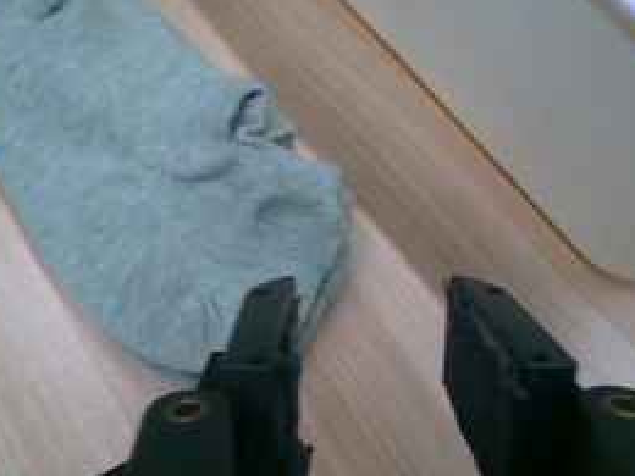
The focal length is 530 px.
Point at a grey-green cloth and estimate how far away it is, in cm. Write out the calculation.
Location: (174, 208)
Endpoints: (45, 252), (236, 78)
Apparent size = sqrt((236 - 45)**2 + (252 - 78)**2) = 258 px
True size ~ 8.0 cm
Depth = focal length * true size / apparent size = 530 * 8.0 / 258 = 16.4 cm
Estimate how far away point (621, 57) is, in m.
0.104
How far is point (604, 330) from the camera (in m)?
0.158
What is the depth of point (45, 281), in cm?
16.2
